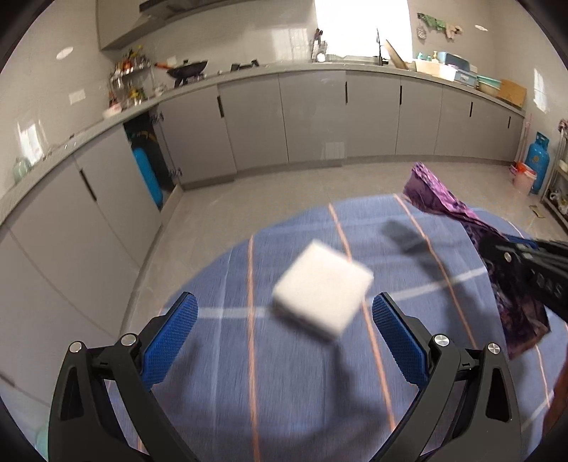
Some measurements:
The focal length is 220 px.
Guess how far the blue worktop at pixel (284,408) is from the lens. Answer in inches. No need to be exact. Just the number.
4

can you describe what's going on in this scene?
a robot gripper with blue-padded fingers is over a table with a striped surface, and there's a pale object in the middle and a shiny wrapper off to the right. behind it is a kitchen with grey cabinets along the walls and various things on the counter.

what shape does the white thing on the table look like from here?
roughly hexagonal

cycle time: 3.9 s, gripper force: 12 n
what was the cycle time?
the cycle time was 3.9 s.

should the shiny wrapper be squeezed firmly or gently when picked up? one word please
gently

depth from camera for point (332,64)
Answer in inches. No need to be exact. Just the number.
41

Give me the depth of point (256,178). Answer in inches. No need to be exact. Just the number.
62

